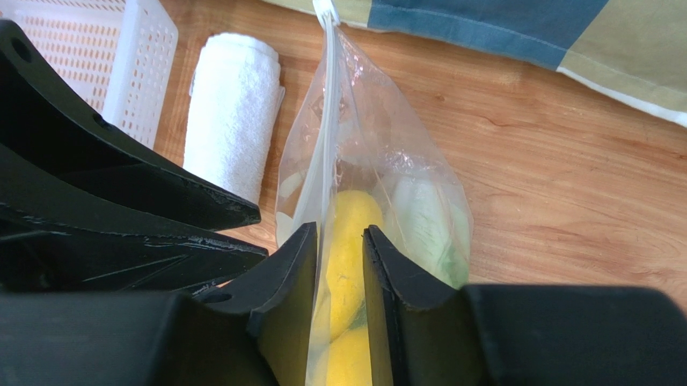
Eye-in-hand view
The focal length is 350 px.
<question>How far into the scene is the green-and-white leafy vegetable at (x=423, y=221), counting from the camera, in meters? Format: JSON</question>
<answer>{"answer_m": 0.273}</answer>
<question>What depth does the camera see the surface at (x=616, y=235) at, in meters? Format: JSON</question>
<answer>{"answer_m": 0.302}</answer>
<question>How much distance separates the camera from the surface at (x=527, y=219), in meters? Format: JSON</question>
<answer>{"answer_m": 0.320}</answer>
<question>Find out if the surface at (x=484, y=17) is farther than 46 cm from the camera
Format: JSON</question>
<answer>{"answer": false}</answer>
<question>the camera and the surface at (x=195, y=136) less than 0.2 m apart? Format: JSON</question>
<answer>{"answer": false}</answer>
